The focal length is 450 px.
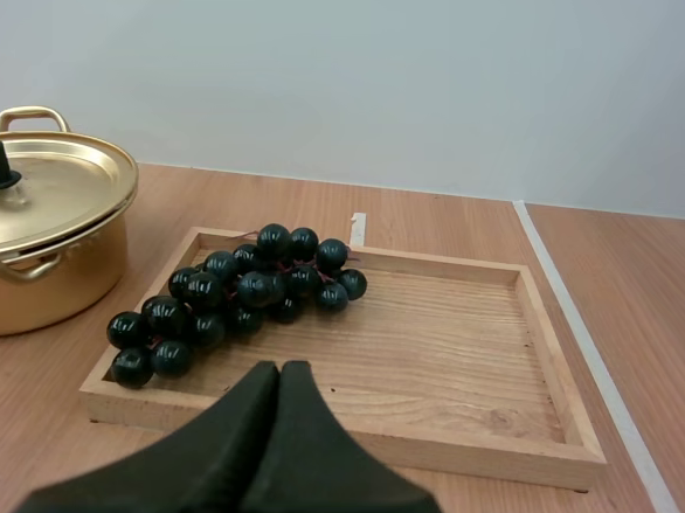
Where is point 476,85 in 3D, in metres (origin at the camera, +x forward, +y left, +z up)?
(0.417, -0.123, 0.157)

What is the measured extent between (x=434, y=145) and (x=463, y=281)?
0.168 m

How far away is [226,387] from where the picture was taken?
0.252 metres

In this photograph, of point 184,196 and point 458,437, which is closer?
point 458,437

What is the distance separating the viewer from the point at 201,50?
0.419 metres

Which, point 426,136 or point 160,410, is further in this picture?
point 426,136

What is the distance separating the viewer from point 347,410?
247 mm

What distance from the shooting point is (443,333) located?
0.301 metres

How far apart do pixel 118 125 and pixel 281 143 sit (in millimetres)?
173

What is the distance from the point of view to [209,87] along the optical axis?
43.9cm

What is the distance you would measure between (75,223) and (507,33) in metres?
0.367

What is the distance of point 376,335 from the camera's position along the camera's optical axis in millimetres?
294

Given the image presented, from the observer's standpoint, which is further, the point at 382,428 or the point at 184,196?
the point at 184,196

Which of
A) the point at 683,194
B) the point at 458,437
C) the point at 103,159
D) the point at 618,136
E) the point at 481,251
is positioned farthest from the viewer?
the point at 683,194

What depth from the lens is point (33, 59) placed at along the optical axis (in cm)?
43.6

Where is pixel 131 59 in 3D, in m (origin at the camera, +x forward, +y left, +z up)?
(0.429, 0.202, 0.190)

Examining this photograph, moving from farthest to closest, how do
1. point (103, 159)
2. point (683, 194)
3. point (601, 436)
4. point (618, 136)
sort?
point (683, 194)
point (618, 136)
point (103, 159)
point (601, 436)

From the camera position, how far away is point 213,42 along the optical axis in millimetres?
414

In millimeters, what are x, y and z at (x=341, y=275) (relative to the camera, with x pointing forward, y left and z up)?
(299, 0, -12)

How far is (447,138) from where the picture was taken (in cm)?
44.9

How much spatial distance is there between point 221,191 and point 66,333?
21.1 cm

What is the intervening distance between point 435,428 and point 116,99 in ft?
1.416

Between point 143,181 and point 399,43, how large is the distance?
28.3cm
